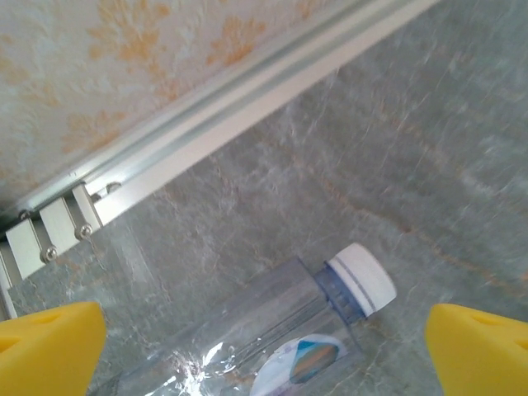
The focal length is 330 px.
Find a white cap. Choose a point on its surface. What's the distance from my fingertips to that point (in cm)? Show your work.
Where the fingertips would meet: at (264, 318), depth ≈ 9.4 cm
White cap: at (355, 264), depth ≈ 15.6 cm
Forward = object depth − fingertip depth = 15.6 − 9.4 = 6.2 cm
Right of the fingertips ≈ 4.5 cm
Down from the fingertips ≈ -0.3 cm
Distance = √(forward² + right² + down²) = √(6.2² + 4.5² + (-0.3)²) = 7.7 cm
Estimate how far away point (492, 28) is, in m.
0.213
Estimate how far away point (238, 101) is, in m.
0.239
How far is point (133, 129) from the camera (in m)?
0.272
